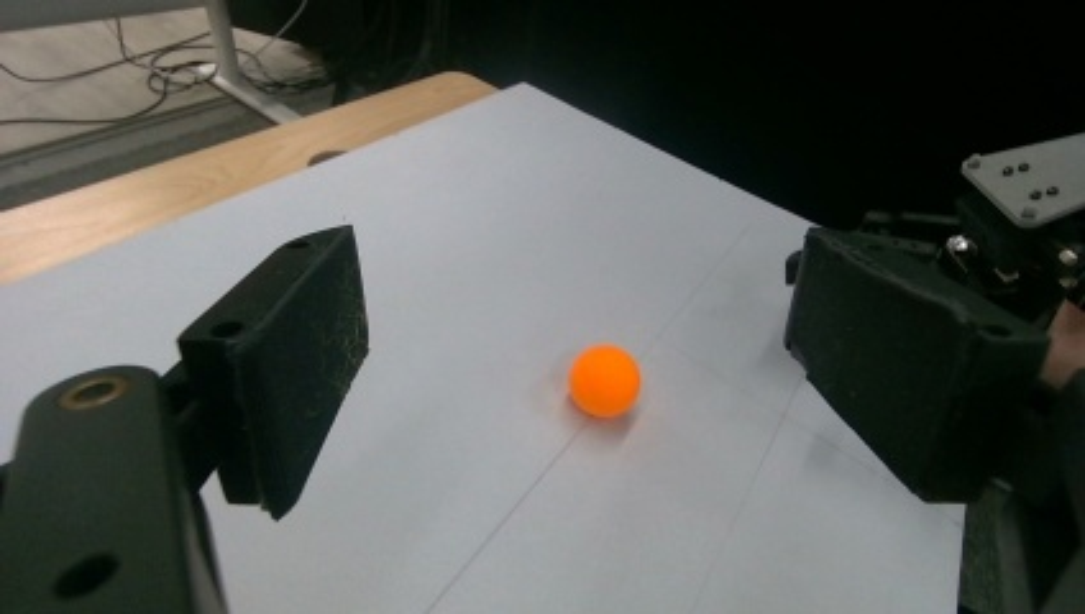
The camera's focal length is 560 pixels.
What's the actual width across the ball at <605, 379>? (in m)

0.039 m

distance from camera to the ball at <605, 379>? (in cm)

29.6 cm

